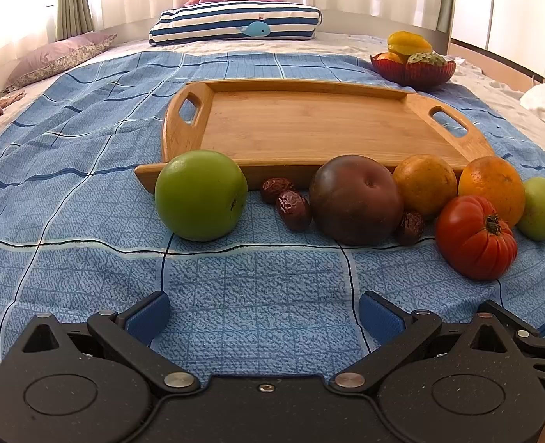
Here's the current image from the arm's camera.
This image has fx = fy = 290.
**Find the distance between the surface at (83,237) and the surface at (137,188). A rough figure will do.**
0.07 m

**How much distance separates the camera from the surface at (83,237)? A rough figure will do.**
0.17 m

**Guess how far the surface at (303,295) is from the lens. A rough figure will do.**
0.15 m

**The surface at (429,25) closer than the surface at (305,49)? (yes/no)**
no

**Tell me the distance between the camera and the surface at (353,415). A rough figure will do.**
0.05 m

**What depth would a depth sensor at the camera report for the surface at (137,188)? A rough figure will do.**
0.22 m

